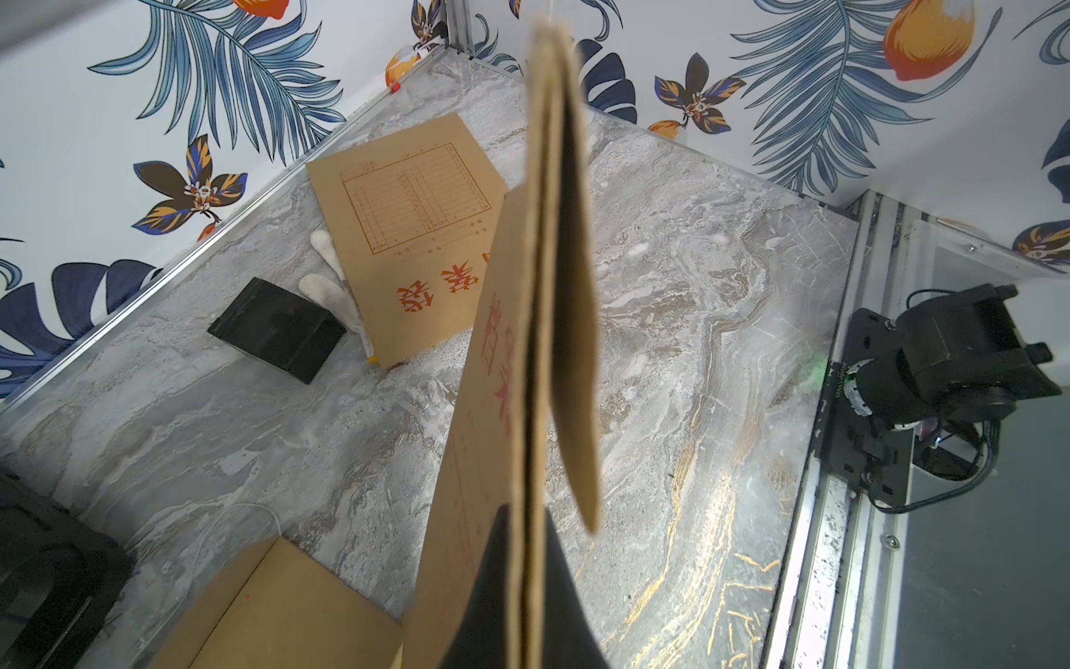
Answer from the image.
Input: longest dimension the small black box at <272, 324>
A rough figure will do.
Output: around 11 cm
